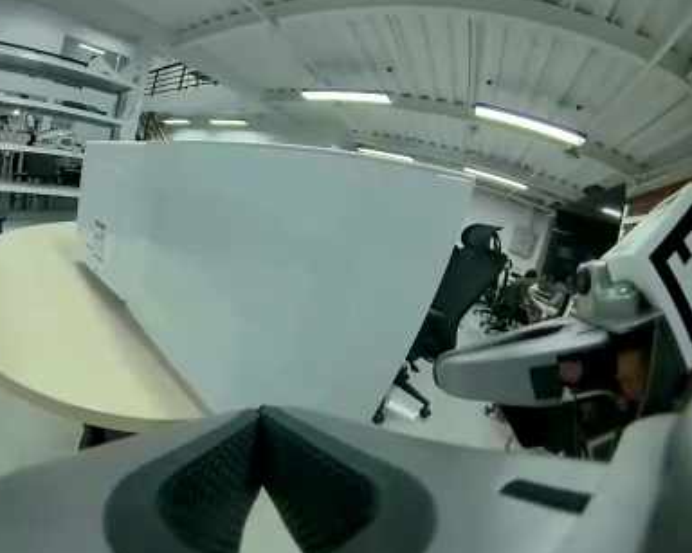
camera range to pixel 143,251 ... 26.6 cm
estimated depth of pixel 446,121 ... 422.7 cm
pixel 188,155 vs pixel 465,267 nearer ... pixel 188,155
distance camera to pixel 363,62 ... 299.7 cm
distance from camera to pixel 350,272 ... 16.1 cm
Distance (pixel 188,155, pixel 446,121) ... 501.9 cm
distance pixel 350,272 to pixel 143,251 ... 26.8 cm
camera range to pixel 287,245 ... 17.8 cm
